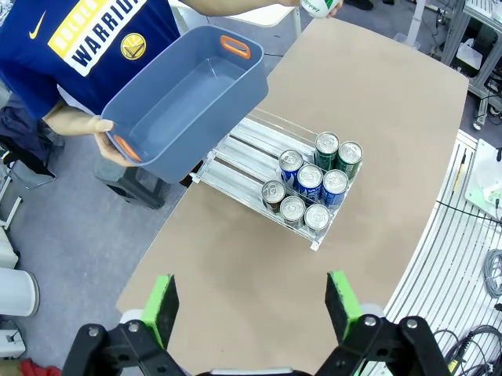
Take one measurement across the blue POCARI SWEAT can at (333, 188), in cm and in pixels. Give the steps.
Actual size ≈ 4.7 cm
Edge pixels: (323, 188), (346, 190)
Apparent size = √((346 − 323)² + (190 − 188)²) = 23 px
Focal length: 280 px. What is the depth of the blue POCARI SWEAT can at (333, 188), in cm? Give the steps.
Distance from the camera = focal length × actual size ÷ apparent size = 280 × 4.7 ÷ 23 = 57.2 cm
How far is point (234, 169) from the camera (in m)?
0.754
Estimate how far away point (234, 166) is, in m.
0.756
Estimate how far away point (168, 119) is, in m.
0.556
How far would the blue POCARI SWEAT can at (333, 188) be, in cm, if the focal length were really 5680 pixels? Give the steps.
Distance from the camera = focal length × actual size ÷ apparent size = 5680 × 4.7 ÷ 23 = 1160.7 cm
